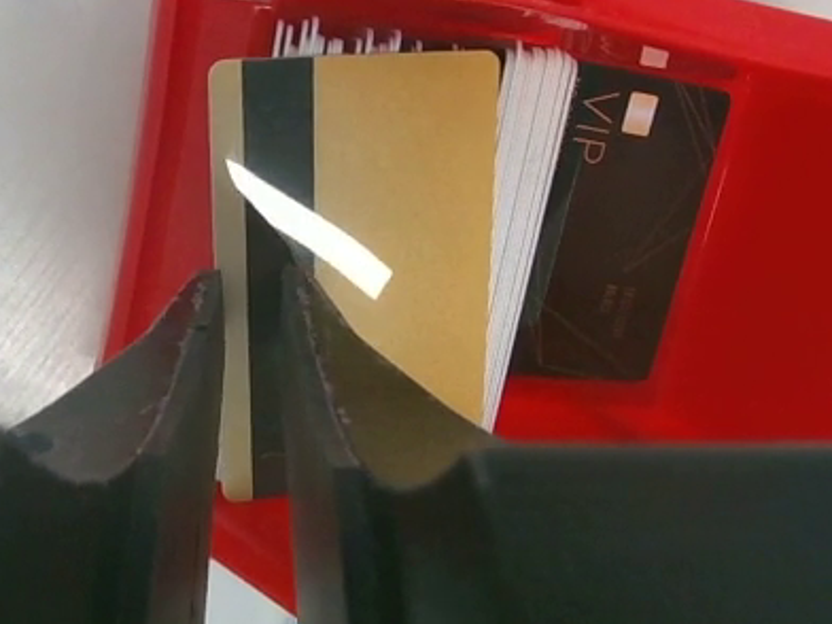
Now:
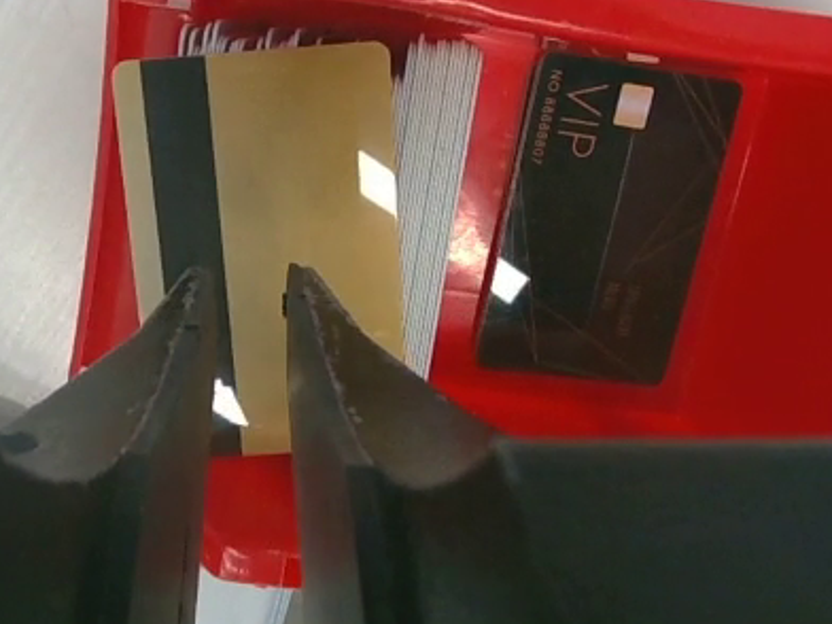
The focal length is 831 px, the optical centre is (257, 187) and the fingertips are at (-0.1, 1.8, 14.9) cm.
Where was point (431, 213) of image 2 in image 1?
[519, 227]
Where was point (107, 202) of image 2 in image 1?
[149, 217]
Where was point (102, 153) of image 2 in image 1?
[145, 161]
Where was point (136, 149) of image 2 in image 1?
[229, 158]
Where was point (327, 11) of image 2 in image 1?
[435, 13]
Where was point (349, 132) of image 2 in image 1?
[457, 146]
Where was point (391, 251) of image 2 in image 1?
[484, 267]
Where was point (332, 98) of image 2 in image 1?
[443, 109]
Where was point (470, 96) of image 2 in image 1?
[563, 107]
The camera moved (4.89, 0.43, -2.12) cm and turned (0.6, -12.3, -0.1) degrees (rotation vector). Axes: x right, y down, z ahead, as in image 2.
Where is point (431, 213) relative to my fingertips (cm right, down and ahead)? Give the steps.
In image 1: (519, 227)
Lens distortion: small
With the camera's turn undone = (519, 227) rotated by (-0.6, 12.3, 0.1) degrees = (733, 241)
Parallax in x = 733 - 431 = 302 px
Pixels from centre = 733 - 257 = 476 px
Depth = (focal length · move right - pixels from centre · move ahead) / parallax = (831 · 4.89 - 476 · (-2.12)) / 302 = (4063.59 - (-1009.12)) / 302 = 5072.71 / 302 = 16.8 cm
Right of the camera = (x - centre x) · depth / focal length = (431 - 257) · 16.8 / 831 = 3.5 cm
Down from the camera = (y - centre y) · depth / focal length = (213 - 187) · 16.8 / 831 = 0.5 cm
Offset = (right, down, depth) - fingertips = (3.5, 0.5, 16.8) - (-0.1, 1.8, 14.9) = (3.6, -1.3, 1.9) cm
Between the fingers? no
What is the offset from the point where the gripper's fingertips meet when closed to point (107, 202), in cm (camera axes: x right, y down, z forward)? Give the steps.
In image 1: (149, 217)
Lens distortion: small
With the camera's turn undone = (149, 217) rotated by (-0.6, 12.3, 0.1) degrees = (328, 226)
Parallax in x = 328 - 107 = 221 px
Pixels from centre = 328 - 257 = 71 px
Depth = (focal length · move right - pixels from centre · move ahead) / parallax = (831 · 4.89 - 71 · (-2.12)) / 221 = (4063.59 - (-150.52)) / 221 = 4214.11 / 221 = 19.1 cm
Right of the camera = (x - centre x) · depth / focal length = (107 - 257) · 19.1 / 831 = -3.4 cm
Down from the camera = (y - centre y) · depth / focal length = (202 - 187) · 19.1 / 831 = 0.3 cm
Offset = (right, down, depth) - fingertips = (-3.4, 0.3, 19.1) - (-0.1, 1.8, 14.9) = (-3.3, -1.5, 4.2) cm
Between the fingers? no
